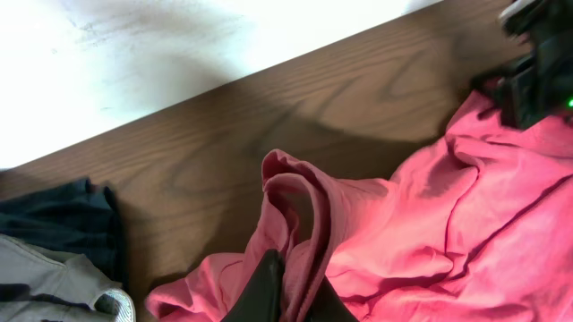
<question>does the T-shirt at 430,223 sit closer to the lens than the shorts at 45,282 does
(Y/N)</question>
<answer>N</answer>
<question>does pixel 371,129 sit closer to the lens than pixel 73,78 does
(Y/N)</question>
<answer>N</answer>
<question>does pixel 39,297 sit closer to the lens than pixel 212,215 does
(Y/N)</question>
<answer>Y</answer>
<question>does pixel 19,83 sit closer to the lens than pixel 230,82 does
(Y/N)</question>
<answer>Y</answer>
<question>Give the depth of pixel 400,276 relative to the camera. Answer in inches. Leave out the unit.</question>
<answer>12.4</answer>
